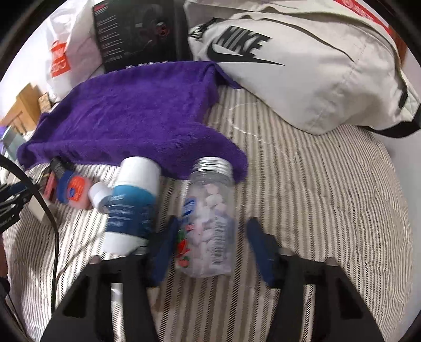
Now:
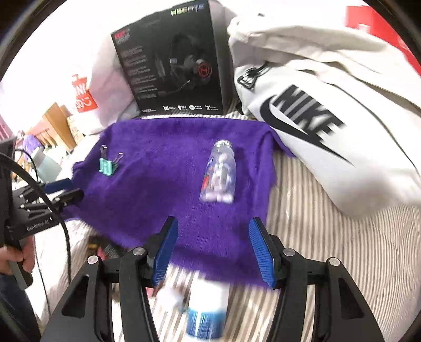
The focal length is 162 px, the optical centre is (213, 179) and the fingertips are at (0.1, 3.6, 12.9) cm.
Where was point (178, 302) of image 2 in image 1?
[108, 196]
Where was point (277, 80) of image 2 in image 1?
[220, 26]
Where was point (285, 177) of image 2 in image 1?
[229, 99]
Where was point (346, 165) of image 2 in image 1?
[276, 66]
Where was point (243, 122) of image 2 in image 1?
[190, 63]
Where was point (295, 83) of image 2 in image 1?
[233, 24]
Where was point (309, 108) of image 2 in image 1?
[243, 36]
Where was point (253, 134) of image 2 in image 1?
[199, 69]
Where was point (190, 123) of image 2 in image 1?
[146, 69]
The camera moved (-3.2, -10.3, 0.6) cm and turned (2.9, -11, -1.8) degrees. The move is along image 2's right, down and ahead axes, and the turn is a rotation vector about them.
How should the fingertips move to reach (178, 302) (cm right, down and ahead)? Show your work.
Same point in image 1: (108, 196)
Lens distortion: too large to triangulate
Estimated depth: about 12.6 cm
Right of the camera: about -3.5 cm
Down from the camera: about 12.5 cm
Offset = (right, down, depth) - fingertips = (-3.5, 12.5, 12.6) - (0.1, 3.6, 12.9) = (-3.6, 8.9, -0.3) cm
If I closed now, would that point be between the fingertips? no
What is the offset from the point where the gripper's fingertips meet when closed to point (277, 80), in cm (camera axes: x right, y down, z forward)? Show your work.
Same point in image 1: (220, 26)
Lens distortion: too large to triangulate
Estimated depth: about 17.2 cm
Right of the camera: about 8.4 cm
Down from the camera: about -13.0 cm
Offset = (right, down, depth) - fingertips = (8.4, -13.0, 17.2) - (0.1, 3.6, 12.9) = (8.3, -16.6, 4.3) cm
If I closed now, would that point be between the fingertips? no
